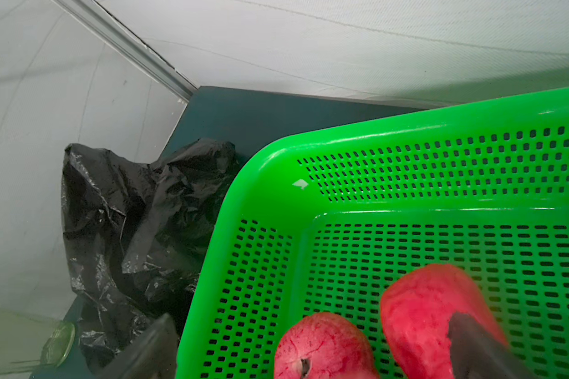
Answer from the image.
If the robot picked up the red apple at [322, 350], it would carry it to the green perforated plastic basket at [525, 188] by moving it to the right in the frame.
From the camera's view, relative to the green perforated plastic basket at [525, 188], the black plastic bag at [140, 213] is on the left.
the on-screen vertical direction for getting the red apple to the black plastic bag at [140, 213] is up
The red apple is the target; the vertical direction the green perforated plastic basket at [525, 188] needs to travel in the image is down.
